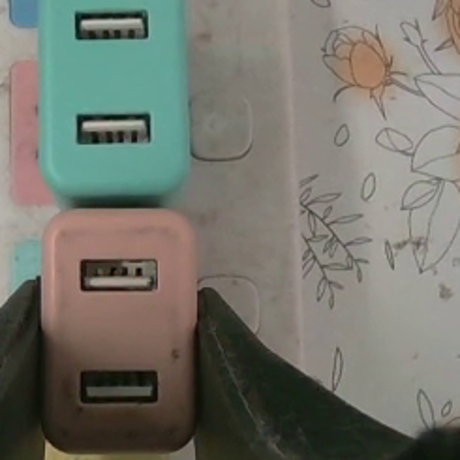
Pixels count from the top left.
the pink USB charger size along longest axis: 1.5 inches
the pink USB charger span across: 1.0 inches
